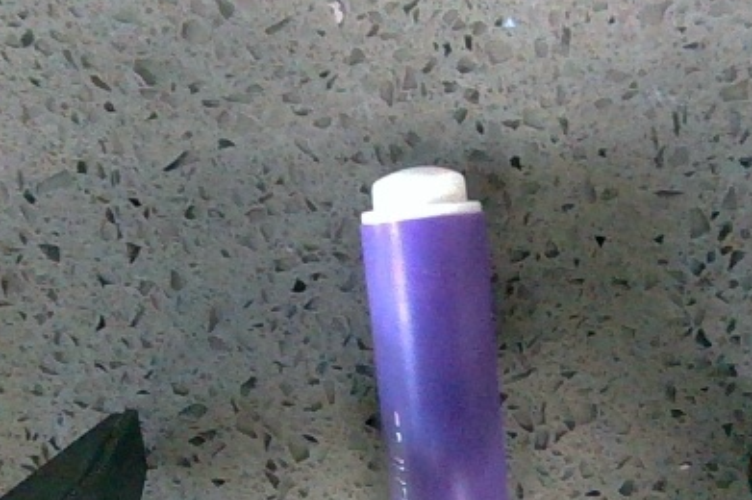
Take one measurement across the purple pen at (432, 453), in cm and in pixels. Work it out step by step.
Actual size ≈ 1.4 cm
Opposite edges: (388, 457), (503, 448)
Size in the image = √((503 - 388)² + (457 - 448)²) = 115 px
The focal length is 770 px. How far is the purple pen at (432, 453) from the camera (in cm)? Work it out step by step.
Depth = focal length · actual size / size in the image = 770 · 1.4 / 115 = 9.4 cm
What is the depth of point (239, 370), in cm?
10.4
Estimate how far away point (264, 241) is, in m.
0.10
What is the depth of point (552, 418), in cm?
10.3
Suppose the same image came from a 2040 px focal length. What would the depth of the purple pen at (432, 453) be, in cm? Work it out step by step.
Depth = focal length · actual size / size in the image = 2040 · 1.4 / 115 = 24.8 cm
